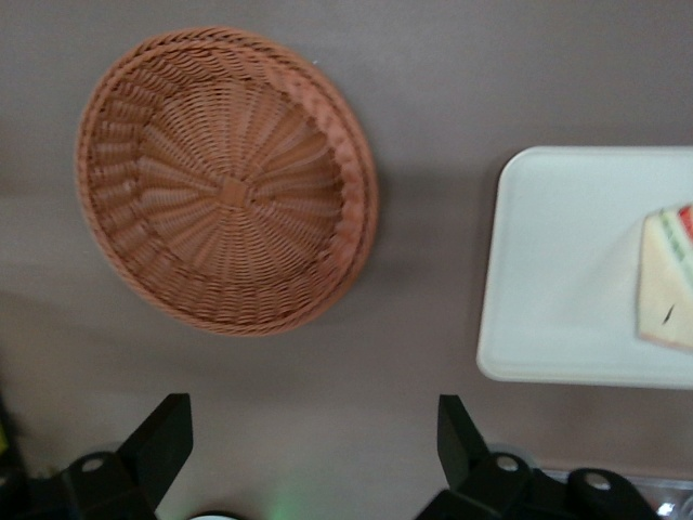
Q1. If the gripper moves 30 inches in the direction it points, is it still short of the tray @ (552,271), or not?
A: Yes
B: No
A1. B

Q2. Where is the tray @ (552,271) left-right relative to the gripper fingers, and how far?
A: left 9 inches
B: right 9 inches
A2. B

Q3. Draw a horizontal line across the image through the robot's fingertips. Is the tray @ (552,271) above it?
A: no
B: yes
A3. B

